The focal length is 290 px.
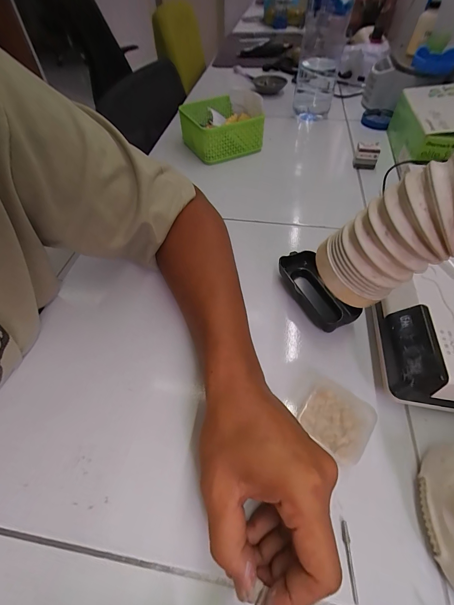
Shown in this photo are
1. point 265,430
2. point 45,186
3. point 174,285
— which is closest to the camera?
point 265,430

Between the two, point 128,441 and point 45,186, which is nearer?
point 45,186

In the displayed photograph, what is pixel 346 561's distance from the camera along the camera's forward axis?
207 millimetres

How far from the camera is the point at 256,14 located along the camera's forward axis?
1.519 meters

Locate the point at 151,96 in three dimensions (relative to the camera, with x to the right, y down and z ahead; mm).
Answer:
(-295, -806, 1153)

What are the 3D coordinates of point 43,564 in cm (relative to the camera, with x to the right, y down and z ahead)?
(-13.1, 18.8, 21.1)

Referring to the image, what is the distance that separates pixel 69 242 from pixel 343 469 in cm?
30.6

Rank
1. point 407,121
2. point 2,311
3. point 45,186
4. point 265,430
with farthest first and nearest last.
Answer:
point 407,121 → point 2,311 → point 45,186 → point 265,430

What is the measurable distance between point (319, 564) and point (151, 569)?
4.86 inches

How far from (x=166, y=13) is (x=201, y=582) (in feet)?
3.937

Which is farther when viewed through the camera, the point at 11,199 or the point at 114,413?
the point at 114,413

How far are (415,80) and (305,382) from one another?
67.2 cm

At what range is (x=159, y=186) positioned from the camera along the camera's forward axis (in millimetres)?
313

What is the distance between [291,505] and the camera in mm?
168

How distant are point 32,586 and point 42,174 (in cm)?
29.1

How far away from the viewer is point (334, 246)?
0.703ft

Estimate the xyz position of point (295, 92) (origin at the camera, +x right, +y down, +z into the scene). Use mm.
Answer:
(170, -518, 727)

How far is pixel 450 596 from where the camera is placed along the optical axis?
19.6 cm

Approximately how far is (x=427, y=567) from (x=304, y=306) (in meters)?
0.233

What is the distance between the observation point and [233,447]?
0.193 m

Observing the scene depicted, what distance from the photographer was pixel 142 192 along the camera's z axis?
289mm

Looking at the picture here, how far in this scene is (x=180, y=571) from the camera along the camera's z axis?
20.7 cm

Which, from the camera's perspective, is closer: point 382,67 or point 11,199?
point 11,199
